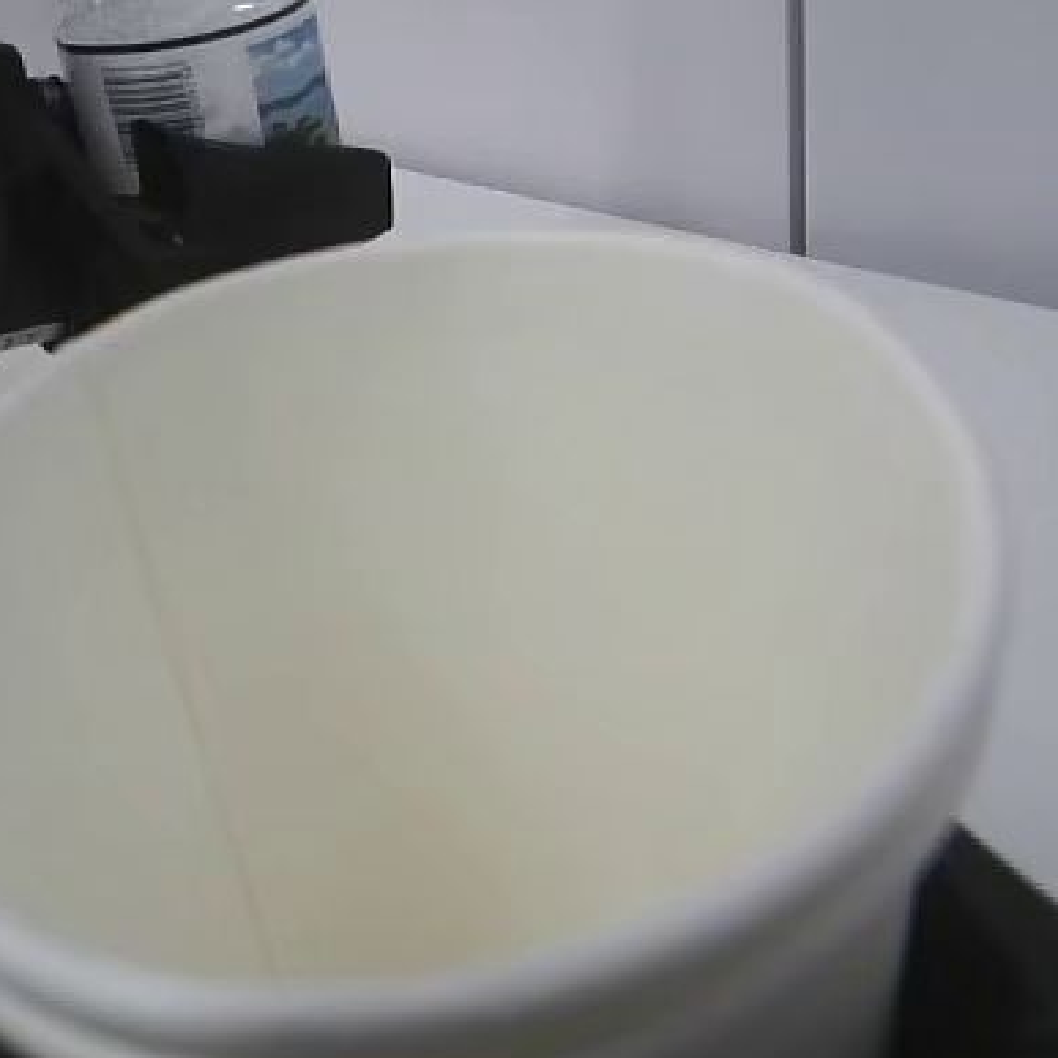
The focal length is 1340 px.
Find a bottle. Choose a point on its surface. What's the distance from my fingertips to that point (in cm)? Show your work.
Where the fingertips would meet: pixel (504, 844), depth ~ 12.1 cm
Bottle: pixel (192, 45), depth ~ 32.5 cm
Ahead = object depth - fingertip depth = 32.5 - 12.1 = 20.4 cm
Right of the fingertips ~ -7.7 cm
Down from the fingertips ~ -15.0 cm
Straight-line distance = sqrt(ahead**2 + right**2 + down**2) = sqrt(20.4**2 + (-7.7)**2 + (-15.0)**2) = 26.5 cm
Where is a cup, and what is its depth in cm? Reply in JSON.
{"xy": [416, 695], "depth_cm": 13.3}
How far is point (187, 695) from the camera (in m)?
0.113
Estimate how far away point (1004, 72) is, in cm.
40.7
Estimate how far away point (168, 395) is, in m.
0.106
